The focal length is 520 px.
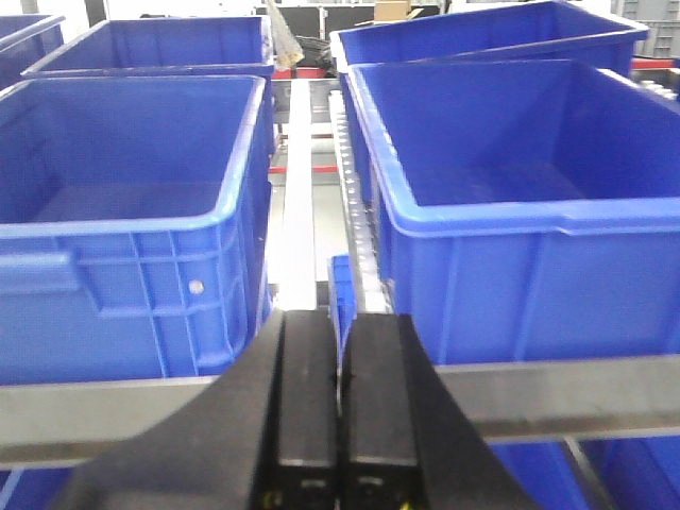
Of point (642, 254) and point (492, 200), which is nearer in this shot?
point (642, 254)

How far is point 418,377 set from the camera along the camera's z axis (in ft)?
0.313

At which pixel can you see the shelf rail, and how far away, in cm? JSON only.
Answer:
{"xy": [574, 392], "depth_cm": 47.2}

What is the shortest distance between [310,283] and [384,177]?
5.84 inches

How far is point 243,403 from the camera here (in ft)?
0.271

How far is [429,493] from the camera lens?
6.7cm

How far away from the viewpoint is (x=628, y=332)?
0.463 m

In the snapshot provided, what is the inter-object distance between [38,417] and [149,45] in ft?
3.131

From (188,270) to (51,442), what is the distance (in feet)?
0.706

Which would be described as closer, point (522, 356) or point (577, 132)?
point (522, 356)

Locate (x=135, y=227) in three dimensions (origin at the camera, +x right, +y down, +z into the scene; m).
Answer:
(-0.138, -0.003, 0.375)

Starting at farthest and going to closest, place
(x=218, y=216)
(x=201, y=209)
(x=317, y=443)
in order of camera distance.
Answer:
(x=201, y=209), (x=218, y=216), (x=317, y=443)

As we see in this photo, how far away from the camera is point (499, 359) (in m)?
0.475

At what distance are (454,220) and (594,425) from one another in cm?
26.3

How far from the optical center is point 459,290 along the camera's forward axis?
43.1 centimetres

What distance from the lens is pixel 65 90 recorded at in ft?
2.407

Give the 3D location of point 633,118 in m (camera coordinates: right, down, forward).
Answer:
(0.362, -0.135, 0.635)

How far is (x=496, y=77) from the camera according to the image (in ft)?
2.586
